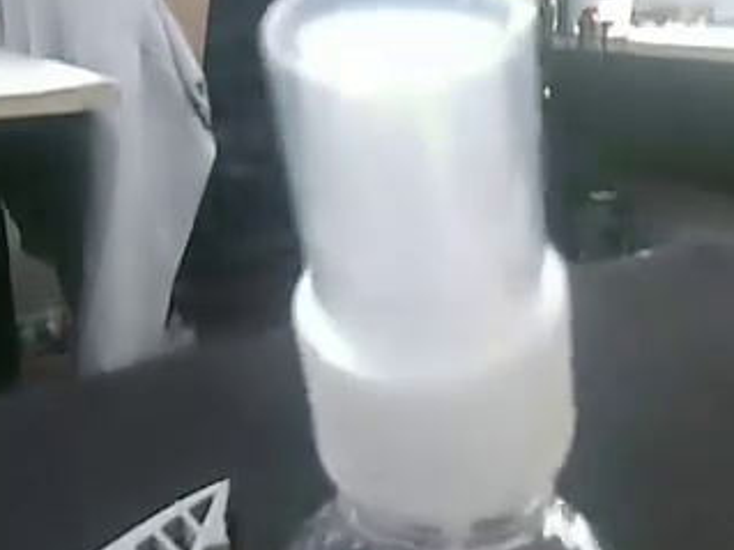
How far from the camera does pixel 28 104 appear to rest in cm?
140.5

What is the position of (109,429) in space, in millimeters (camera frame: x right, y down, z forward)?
(-83, 50, 335)

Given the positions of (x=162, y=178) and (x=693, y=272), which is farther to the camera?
(x=162, y=178)

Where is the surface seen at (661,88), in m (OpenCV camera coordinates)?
(0.655, -0.414, 2.358)

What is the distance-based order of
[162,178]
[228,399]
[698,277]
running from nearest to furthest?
[228,399]
[698,277]
[162,178]

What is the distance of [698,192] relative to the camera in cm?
238.5

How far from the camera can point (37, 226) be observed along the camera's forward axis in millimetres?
1837

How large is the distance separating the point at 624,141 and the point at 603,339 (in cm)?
211.2

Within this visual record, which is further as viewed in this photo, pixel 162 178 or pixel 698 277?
pixel 162 178

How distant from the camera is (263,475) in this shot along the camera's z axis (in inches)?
12.22

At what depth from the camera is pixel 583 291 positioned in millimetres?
467

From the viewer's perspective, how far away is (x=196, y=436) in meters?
0.331

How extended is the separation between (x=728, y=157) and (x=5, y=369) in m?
1.573

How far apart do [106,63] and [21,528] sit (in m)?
1.390

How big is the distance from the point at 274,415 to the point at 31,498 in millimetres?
85

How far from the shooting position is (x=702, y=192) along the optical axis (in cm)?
237.9

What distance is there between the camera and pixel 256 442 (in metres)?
0.329

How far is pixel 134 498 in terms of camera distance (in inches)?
11.64

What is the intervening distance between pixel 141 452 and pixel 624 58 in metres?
2.226

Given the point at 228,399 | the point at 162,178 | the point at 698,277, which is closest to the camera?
the point at 228,399

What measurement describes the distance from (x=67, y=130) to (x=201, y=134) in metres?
0.210

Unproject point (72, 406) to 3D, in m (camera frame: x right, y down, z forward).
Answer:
(-0.099, 0.044, 0.349)
